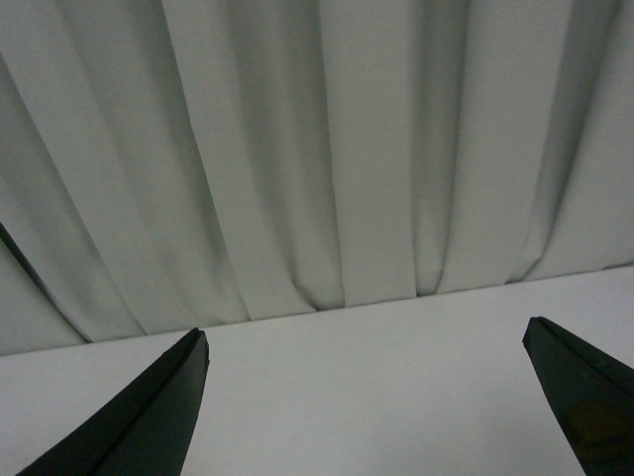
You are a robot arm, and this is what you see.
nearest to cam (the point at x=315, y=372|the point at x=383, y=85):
the point at x=383, y=85
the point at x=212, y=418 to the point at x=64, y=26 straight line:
38.4 centimetres
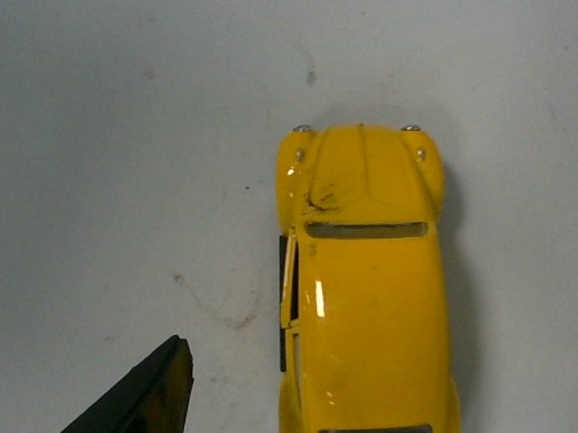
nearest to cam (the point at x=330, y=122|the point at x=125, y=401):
the point at x=125, y=401
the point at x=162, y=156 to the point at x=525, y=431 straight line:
14.1 centimetres
